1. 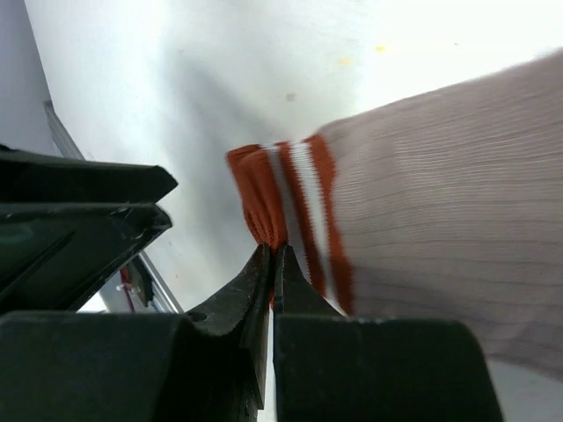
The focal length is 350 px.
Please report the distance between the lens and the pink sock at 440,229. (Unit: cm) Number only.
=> 10.5
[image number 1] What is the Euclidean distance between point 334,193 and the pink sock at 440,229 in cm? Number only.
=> 4.1
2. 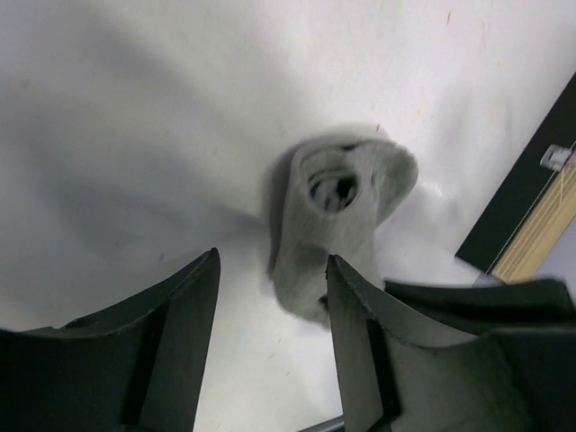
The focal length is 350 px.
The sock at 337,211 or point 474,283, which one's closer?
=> sock at 337,211
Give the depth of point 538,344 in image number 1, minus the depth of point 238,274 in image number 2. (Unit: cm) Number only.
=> -9.6
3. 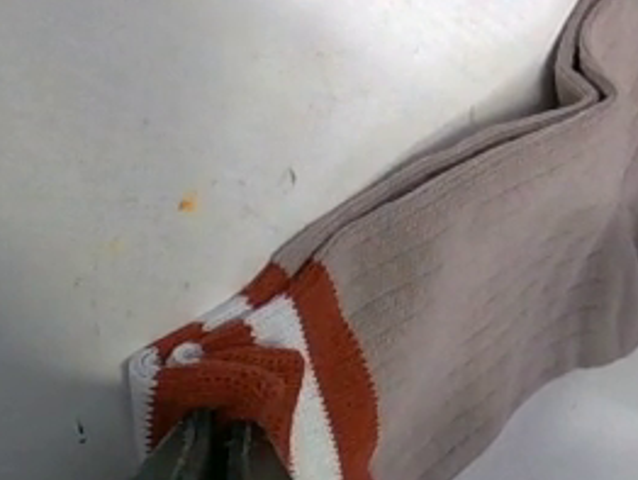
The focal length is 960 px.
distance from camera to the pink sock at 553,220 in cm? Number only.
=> 21.7
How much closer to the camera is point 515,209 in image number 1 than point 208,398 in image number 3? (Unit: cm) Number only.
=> 6.3
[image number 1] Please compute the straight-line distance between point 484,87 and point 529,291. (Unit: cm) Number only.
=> 5.5
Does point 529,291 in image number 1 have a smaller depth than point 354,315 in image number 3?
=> yep
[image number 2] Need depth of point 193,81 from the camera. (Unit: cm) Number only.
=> 12.2
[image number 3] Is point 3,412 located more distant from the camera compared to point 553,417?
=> nope
